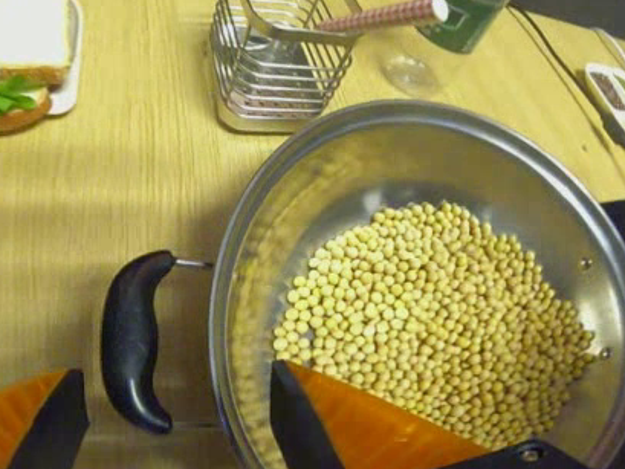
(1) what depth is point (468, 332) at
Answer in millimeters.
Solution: 288 millimeters
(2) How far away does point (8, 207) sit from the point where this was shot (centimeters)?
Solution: 23.2 centimeters
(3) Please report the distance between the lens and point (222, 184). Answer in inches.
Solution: 11.4 inches
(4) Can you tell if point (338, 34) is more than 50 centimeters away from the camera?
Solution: no
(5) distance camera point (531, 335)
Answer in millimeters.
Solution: 298 millimeters
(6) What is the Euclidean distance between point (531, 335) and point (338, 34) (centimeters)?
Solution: 24.6 centimeters
